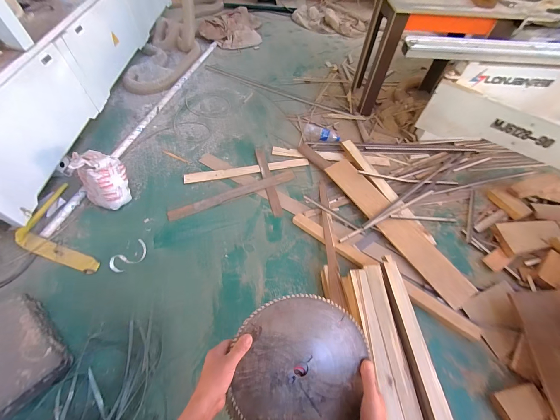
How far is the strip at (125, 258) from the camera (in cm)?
141.7
